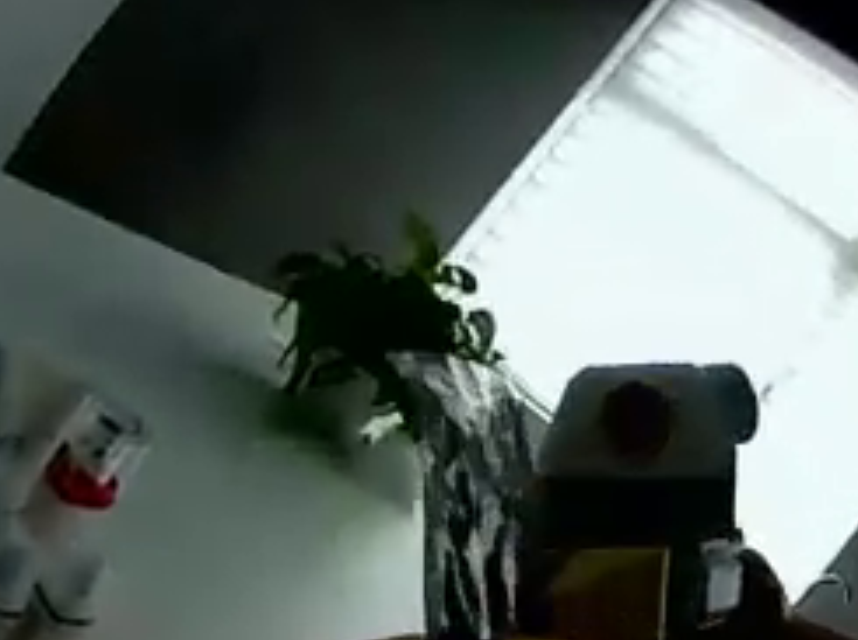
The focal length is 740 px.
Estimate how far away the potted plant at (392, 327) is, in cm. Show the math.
Physical size ≈ 29.6 cm
Endpoints: (280, 362), (464, 305)
Apparent size = √((464 − 280)² + (362 − 305)²) = 193 px
Depth = focal length × physical size ÷ apparent size = 740 × 29.6 ÷ 193 = 113.5 cm
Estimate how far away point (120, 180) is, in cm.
322.7
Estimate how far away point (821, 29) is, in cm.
249.2
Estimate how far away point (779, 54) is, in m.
2.618
